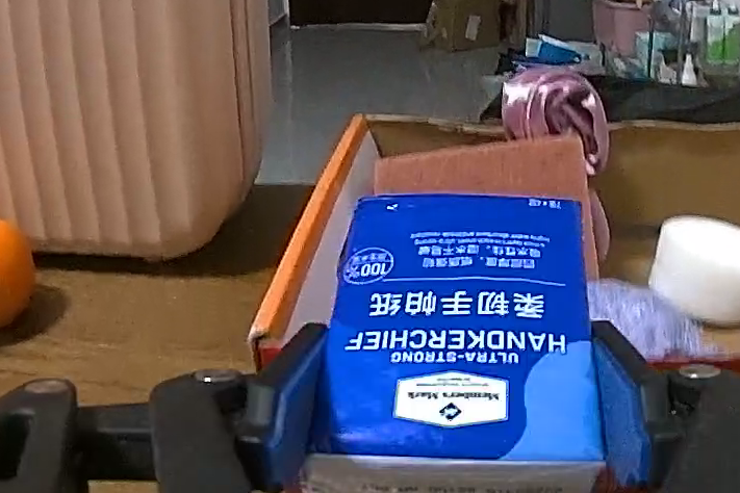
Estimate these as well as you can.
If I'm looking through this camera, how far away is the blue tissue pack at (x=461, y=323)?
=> 5.7in.
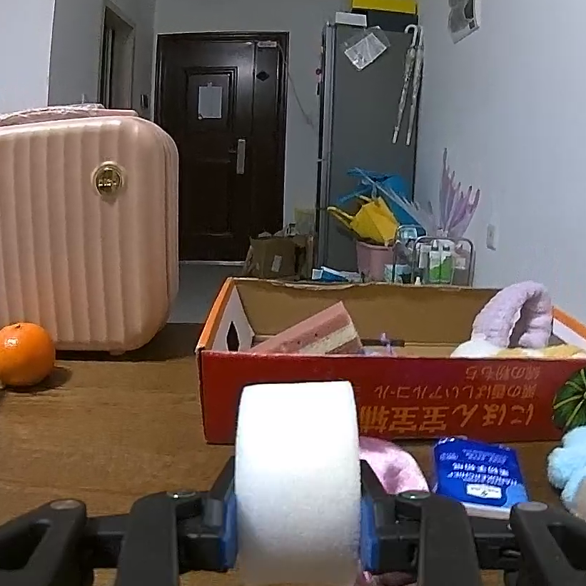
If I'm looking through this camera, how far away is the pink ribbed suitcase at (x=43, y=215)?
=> 18.0in.
